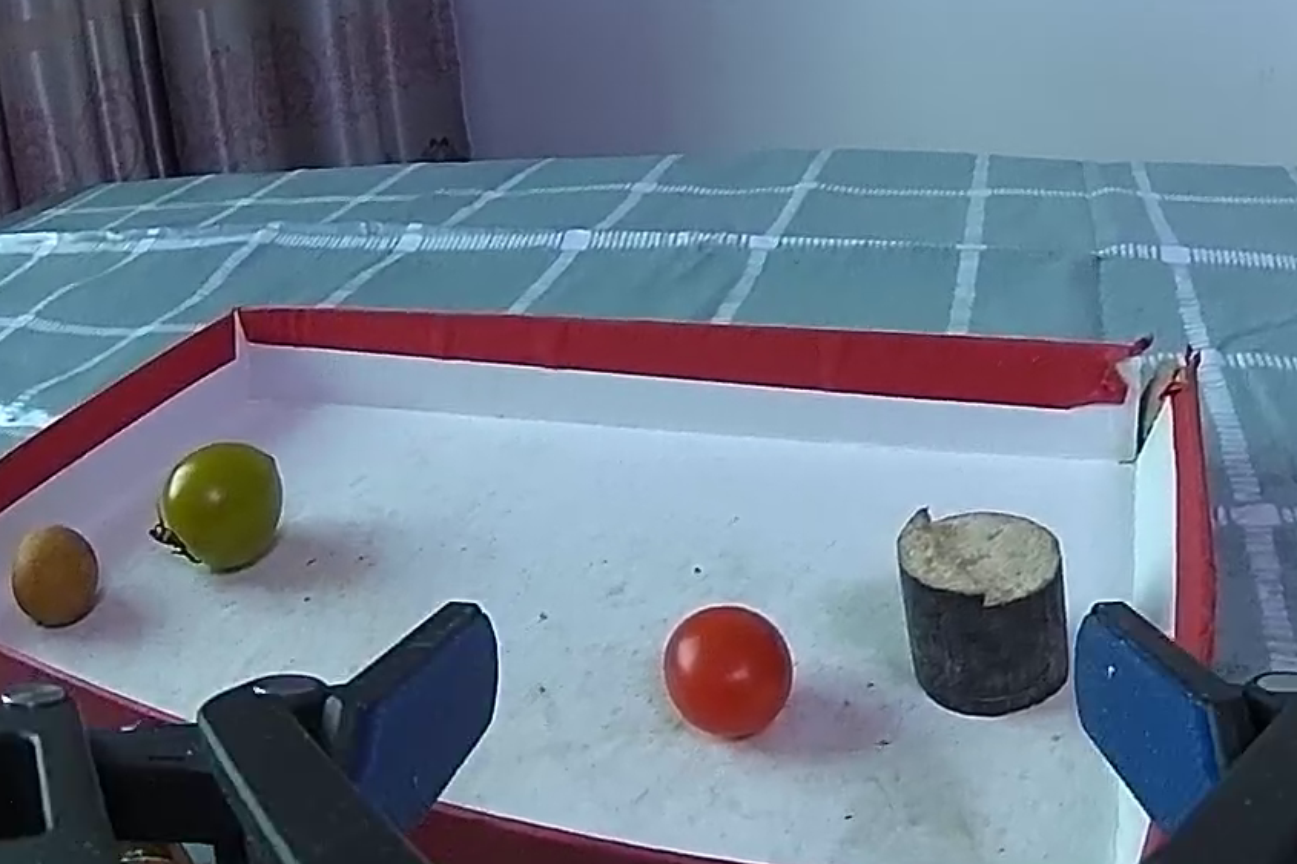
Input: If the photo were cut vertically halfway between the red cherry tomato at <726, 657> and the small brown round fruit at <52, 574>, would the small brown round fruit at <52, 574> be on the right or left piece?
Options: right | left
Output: left
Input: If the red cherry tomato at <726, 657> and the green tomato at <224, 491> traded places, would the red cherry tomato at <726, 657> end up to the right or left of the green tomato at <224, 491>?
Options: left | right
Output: left
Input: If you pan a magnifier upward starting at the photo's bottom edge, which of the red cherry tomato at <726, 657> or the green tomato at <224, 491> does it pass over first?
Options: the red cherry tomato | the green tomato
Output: the red cherry tomato
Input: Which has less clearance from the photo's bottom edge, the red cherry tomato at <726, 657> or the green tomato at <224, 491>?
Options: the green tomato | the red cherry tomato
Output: the red cherry tomato
